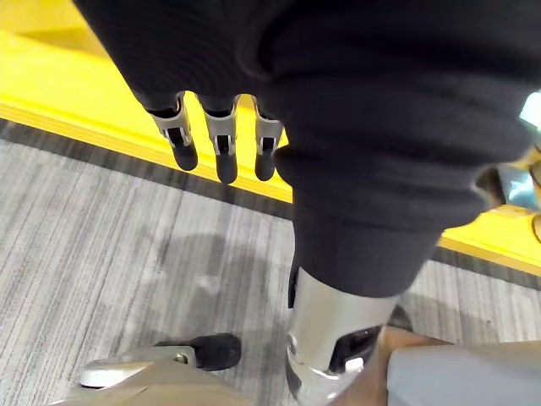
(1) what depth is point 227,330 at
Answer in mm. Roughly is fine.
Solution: 563 mm.
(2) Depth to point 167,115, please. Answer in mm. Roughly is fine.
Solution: 134 mm.
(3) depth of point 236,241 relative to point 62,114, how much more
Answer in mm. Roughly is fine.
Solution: 221 mm.
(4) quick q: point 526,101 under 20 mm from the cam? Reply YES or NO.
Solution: NO.
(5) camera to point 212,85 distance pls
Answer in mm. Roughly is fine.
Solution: 73 mm.
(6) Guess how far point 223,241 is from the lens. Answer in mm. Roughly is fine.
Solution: 622 mm.
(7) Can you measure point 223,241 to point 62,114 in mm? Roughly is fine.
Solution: 379 mm.
